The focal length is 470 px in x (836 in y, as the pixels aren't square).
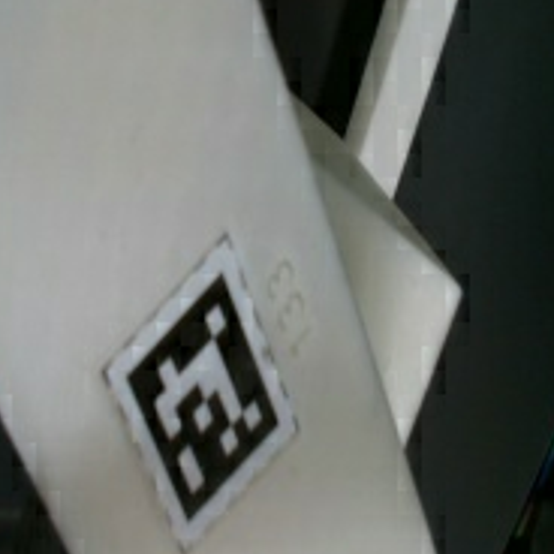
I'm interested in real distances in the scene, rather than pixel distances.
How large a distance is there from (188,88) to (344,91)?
0.183 metres

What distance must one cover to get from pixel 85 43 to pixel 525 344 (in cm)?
28.3

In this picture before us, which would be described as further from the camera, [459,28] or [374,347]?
[459,28]

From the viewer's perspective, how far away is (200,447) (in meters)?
0.085

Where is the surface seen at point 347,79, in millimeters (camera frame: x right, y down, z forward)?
(36, -57, 247)

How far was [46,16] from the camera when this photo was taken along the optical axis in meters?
0.071

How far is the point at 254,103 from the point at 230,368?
2.6cm

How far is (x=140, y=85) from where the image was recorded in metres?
0.074

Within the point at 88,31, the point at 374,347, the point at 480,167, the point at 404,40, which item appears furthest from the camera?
the point at 480,167

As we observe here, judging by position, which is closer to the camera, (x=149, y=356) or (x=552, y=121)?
(x=149, y=356)

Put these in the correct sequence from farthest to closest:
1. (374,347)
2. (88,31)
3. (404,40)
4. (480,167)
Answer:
1. (480,167)
2. (404,40)
3. (374,347)
4. (88,31)

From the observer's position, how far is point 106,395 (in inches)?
3.18

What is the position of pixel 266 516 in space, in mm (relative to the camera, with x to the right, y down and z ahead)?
(-2, 25, 89)

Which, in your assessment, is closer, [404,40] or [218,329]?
[218,329]

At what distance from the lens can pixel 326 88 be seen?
24.6 centimetres

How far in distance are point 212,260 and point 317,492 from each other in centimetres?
3.2

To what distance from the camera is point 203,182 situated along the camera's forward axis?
78 millimetres

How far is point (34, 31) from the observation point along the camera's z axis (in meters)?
0.071

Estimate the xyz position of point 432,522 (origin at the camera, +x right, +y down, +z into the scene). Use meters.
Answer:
(0.097, 0.087, 0.303)

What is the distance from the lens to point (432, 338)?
124mm

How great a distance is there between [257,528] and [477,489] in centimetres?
25.4

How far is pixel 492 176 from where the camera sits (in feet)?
0.878
